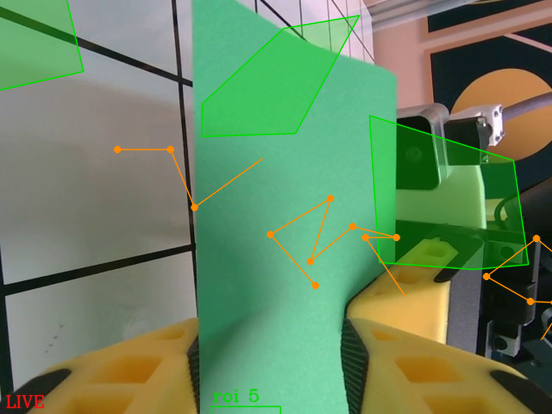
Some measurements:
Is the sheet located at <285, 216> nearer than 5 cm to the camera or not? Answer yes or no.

no

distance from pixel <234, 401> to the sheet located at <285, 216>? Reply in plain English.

The Euclidean distance from pixel <234, 401> to the sheet located at <285, 216> measures 5.2 cm.

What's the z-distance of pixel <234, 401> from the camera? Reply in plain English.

Relative to the camera, pixel <234, 401> sits at a depth of 9.1 cm.

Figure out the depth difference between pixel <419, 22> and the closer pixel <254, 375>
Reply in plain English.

Relative to the camera, pixel <419, 22> is deeper than pixel <254, 375> by 61.4 cm.

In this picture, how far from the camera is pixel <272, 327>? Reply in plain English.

Measured from the camera, pixel <272, 327> is 10.0 cm away.

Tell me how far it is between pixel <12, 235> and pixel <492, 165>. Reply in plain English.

The 3D distance between pixel <12, 235> and pixel <492, 165> comes to 76.4 cm.

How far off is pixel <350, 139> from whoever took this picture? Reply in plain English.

Seen from the camera, pixel <350, 139> lies at a depth of 12.3 cm.

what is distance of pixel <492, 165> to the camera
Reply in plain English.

Pixel <492, 165> sits 66.8 cm from the camera.

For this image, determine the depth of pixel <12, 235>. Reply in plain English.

Judging by eye, pixel <12, 235> is 12.2 cm from the camera.

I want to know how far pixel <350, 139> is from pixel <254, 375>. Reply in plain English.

Measured in 3D, the distance from pixel <350, 139> to pixel <254, 375> is 8.4 cm.

